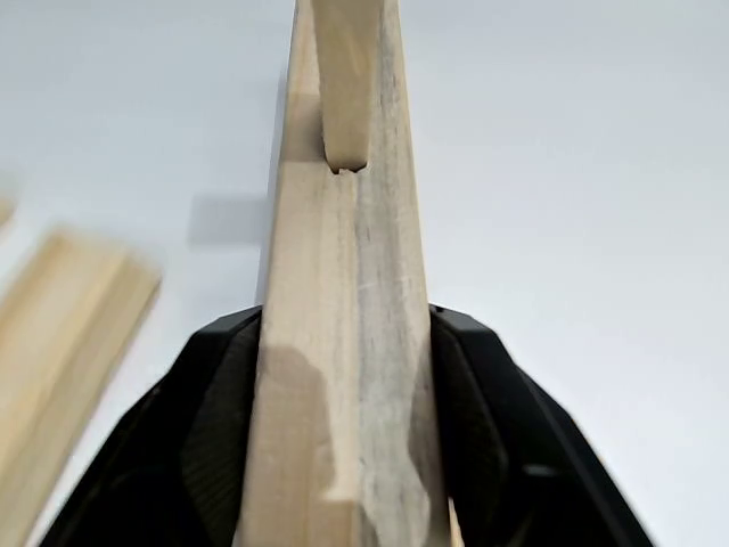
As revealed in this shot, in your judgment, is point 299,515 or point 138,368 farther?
point 138,368

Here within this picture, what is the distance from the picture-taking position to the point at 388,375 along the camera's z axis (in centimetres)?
8.0

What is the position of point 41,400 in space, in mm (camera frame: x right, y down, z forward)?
(-85, 29, 94)

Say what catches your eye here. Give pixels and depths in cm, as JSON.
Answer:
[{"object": "stool leg", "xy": [332, 251], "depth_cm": 9.4}, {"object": "crossbar", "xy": [347, 81], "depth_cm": 8.3}]

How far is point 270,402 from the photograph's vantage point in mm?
77

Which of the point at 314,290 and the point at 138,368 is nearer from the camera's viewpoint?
the point at 314,290

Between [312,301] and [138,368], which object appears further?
[138,368]

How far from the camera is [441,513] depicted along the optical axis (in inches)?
2.71

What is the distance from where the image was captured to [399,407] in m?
0.077

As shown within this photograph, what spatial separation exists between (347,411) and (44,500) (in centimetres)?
9.3

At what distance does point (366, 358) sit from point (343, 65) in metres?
0.067

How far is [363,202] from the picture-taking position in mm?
99

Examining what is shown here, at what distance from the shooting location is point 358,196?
0.100m

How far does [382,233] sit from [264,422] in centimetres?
5.6

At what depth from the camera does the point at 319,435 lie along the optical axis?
75 millimetres

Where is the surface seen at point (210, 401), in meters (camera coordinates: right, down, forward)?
(-0.026, 0.019, 0.062)

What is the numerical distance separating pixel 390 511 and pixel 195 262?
109mm

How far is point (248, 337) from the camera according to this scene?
8.2cm
